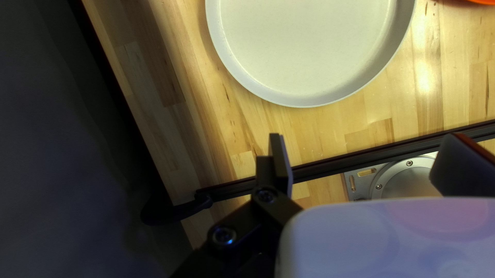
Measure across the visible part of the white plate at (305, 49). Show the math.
True size ~ 22.5 cm
Edges: (218, 53), (394, 53)
Size in the image = 394 - 218 = 176 px
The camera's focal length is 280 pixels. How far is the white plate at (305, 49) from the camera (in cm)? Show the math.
Distance from the camera = focal length * true size / size in the image = 280 * 22.5 / 176 = 35.8 cm
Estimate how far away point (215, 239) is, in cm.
9.2
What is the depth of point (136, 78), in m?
0.386
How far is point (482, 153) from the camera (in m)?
0.120
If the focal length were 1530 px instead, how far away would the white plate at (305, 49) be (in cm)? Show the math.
Distance from the camera = focal length * true size / size in the image = 1530 * 22.5 / 176 = 195.6 cm
